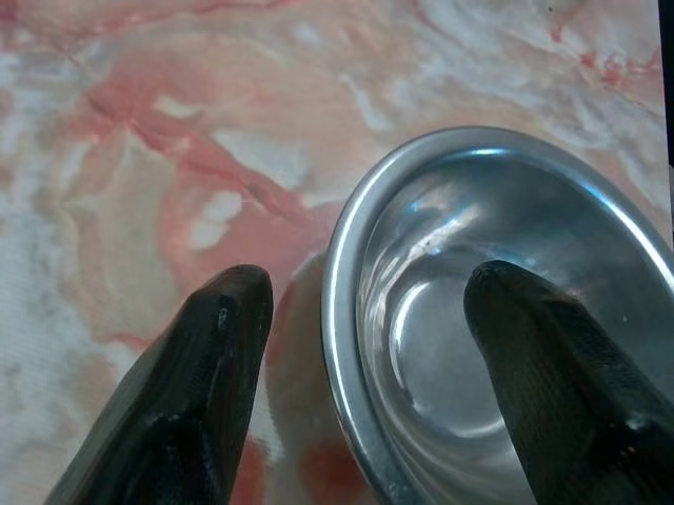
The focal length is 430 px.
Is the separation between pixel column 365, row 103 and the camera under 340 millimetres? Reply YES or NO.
YES
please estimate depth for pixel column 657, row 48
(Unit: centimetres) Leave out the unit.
29.7
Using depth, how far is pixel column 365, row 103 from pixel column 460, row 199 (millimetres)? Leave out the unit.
72
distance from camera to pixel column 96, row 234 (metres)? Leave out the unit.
0.133
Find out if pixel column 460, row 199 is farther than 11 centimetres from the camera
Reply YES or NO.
YES
